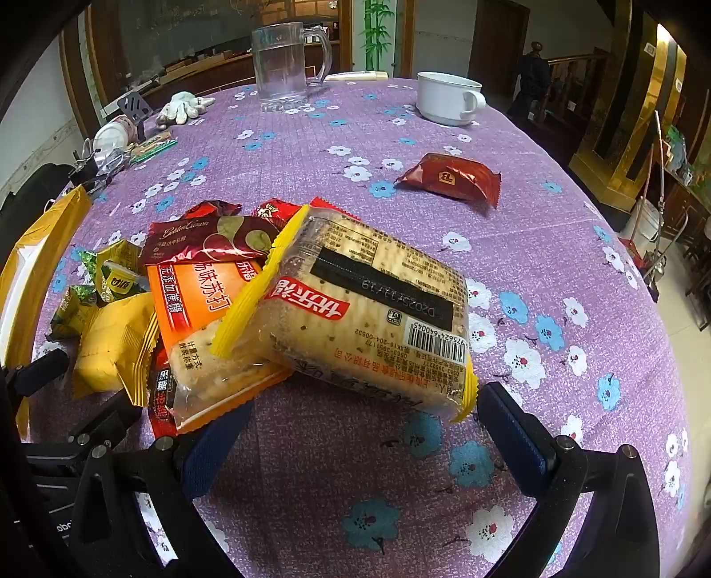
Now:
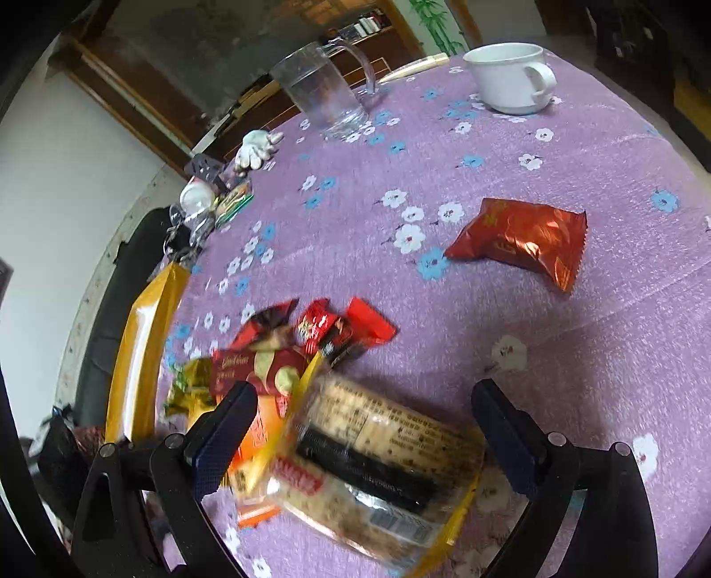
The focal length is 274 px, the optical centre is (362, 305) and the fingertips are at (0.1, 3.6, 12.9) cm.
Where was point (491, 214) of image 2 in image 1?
[439, 158]
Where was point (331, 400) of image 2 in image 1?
[341, 228]
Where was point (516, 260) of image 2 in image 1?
[452, 190]
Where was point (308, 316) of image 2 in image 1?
[270, 202]
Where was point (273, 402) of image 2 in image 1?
[233, 267]
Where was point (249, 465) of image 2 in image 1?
[202, 334]
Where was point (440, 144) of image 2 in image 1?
[378, 127]
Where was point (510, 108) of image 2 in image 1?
[440, 117]
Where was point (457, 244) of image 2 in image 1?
[407, 175]
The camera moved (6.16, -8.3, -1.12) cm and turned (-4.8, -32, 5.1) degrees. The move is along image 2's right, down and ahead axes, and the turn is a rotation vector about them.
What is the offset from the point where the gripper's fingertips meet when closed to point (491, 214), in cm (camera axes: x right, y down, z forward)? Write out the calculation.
In image 1: (439, 158)
Lens distortion: too large to triangulate
Depth by eye ~ 12.4 cm
Right of the camera ~ 6.6 cm
Down from the camera ~ -4.7 cm
From the fingertips = (right, down, depth) - fingertips = (6.6, -4.7, 12.4) - (0.1, 3.6, 12.9) = (6.5, -8.3, -0.5) cm
Between the fingers? no
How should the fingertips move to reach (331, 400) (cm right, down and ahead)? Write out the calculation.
In image 1: (341, 228)
Lens distortion: small
Without the rotation = (341, 228) rotated by (4.8, 32, -5.1) degrees = (497, 186)
Disparity in y = 186 - 400 = -214 px
Pixels from centre = 186 - 305 = -119 px
Depth = (focal length * move down - pixels from centre * move ahead) / disparity = (274 * (-8.3) - (-119) * (-1.12)) / (-214) = (-2274.2 - 133.28) / (-214) = -2407.48 / (-214) = 11.2 cm
Right of the camera ~ -1.3 cm
Down from the camera ~ 4.1 cm
From the fingertips = (right, down, depth) - fingertips = (-1.3, 4.1, 11.2) - (0.1, 3.6, 12.9) = (-1.4, 0.5, -1.7) cm
Between the fingers? yes
